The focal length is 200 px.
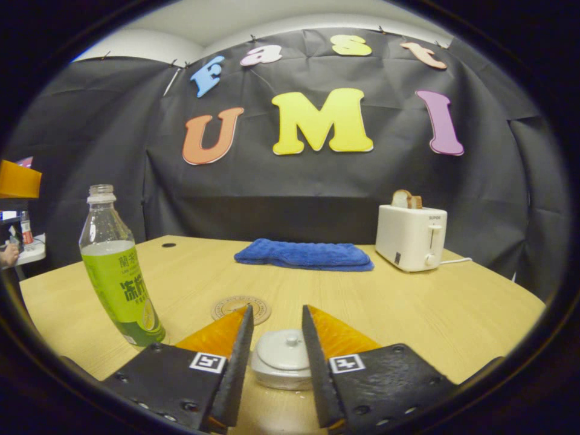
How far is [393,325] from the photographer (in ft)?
0.68

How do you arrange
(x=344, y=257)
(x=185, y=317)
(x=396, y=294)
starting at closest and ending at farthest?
(x=185, y=317) < (x=396, y=294) < (x=344, y=257)

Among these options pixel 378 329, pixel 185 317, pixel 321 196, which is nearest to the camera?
pixel 378 329

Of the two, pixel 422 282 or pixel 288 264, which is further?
pixel 288 264

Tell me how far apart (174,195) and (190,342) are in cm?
86.6

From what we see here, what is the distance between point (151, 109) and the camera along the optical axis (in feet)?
2.56

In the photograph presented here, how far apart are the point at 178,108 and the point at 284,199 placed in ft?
2.92

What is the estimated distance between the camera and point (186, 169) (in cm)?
75.6

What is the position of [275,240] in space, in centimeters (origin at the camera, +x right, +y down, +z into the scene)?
(-5.0, 9.2, 69.0)

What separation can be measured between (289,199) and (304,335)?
0.56m

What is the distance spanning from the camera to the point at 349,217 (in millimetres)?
615

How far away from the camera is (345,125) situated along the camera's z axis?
1.921ft

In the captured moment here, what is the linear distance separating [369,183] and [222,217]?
0.55m

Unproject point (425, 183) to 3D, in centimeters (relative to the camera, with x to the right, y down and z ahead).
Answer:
(45.0, -13.0, 52.1)

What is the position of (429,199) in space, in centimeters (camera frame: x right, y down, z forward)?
(47.2, -7.3, 52.9)

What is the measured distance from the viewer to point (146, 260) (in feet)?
1.50

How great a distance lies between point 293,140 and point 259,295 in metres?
0.57

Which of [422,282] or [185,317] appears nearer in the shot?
[185,317]

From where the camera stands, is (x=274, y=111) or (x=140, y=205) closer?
(x=274, y=111)

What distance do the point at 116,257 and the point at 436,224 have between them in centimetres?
53.5

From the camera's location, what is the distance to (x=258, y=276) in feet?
1.36

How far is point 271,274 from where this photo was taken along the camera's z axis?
1.398ft

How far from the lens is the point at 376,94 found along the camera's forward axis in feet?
1.76
